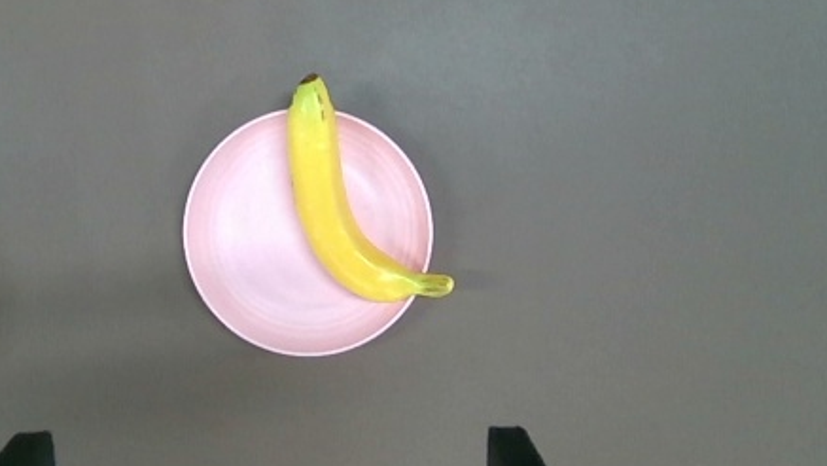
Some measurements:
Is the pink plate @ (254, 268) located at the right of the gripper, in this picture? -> no
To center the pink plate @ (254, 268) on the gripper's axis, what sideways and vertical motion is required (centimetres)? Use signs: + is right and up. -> [-3.9, -6.7]
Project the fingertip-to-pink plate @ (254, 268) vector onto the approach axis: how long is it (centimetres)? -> 43.4
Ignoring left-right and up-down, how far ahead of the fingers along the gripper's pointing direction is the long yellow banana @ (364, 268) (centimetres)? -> 40.8
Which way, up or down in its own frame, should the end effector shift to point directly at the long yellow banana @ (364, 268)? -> down
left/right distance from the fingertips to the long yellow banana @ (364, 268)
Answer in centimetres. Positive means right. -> 4.9
